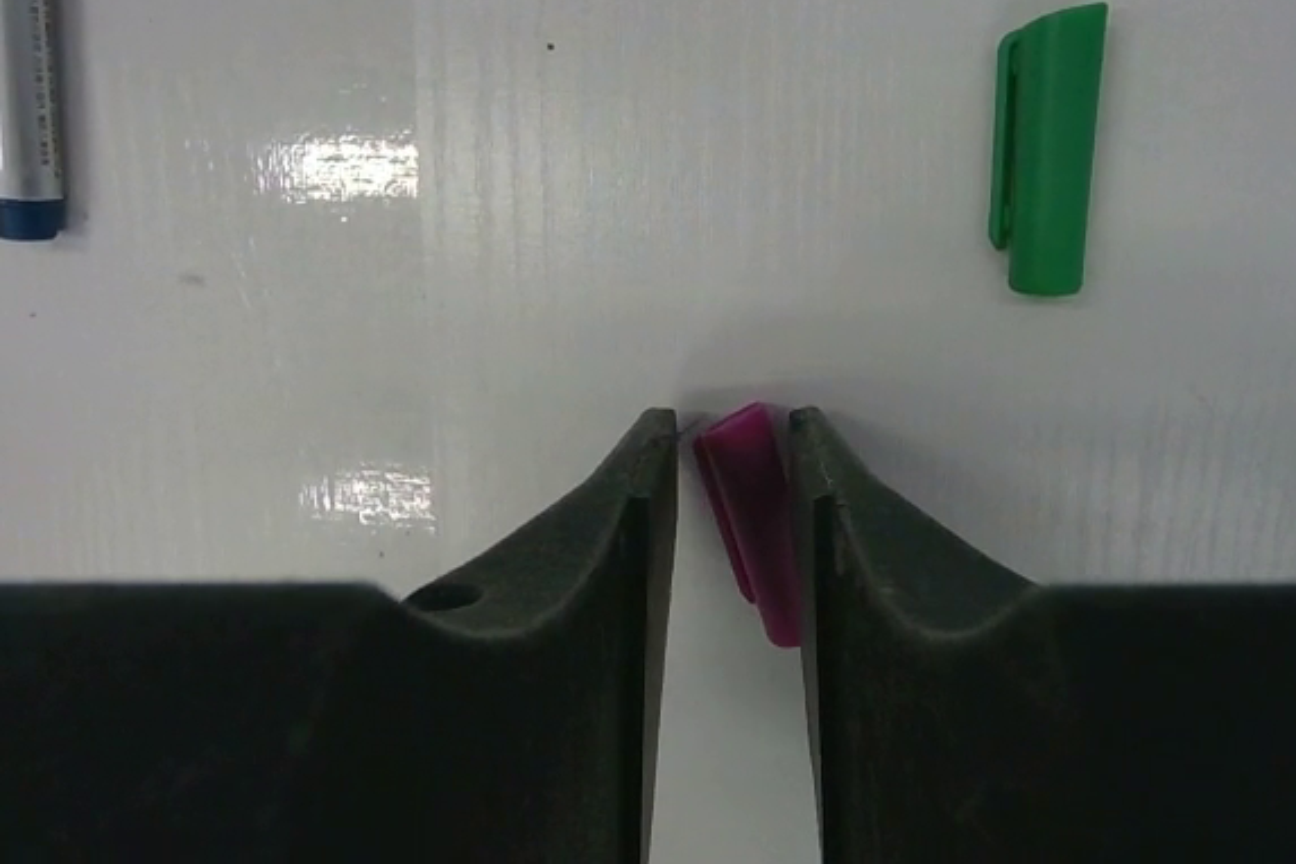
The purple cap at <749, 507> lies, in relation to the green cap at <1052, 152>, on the left side of it in the image.
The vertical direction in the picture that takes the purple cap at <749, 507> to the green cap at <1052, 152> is up.
